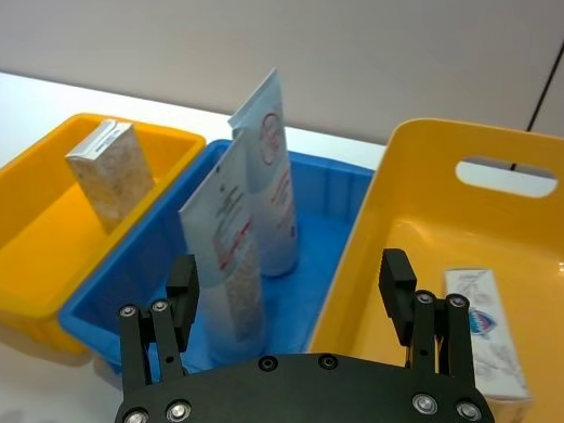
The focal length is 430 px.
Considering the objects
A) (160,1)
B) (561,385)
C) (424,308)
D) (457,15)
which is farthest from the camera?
(160,1)

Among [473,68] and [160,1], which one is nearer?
[473,68]

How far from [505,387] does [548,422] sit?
0.063 meters

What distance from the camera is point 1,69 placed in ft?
2.426

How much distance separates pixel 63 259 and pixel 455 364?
39.2cm

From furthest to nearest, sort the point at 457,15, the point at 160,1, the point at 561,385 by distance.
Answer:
the point at 160,1, the point at 457,15, the point at 561,385

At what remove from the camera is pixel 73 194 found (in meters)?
0.477

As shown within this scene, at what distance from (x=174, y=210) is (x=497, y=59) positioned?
34.2 centimetres

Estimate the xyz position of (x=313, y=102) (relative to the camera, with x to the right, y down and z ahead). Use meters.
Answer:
(0.040, -0.138, 0.543)

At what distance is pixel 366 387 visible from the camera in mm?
107

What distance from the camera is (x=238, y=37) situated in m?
0.522

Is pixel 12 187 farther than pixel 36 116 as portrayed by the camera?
No

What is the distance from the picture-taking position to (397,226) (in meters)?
0.397

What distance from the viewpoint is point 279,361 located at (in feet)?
0.378

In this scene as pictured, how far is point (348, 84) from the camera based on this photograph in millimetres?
504

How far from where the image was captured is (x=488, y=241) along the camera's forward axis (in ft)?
1.261

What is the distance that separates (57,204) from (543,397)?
48.5cm

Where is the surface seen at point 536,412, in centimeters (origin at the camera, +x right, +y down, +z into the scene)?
(17.2, 13.6, 28.6)

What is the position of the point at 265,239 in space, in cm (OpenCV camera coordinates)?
(-1.3, 2.3, 34.6)

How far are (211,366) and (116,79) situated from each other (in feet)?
1.630

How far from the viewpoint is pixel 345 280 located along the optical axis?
0.873 feet

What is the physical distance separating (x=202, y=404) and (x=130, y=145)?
312 mm
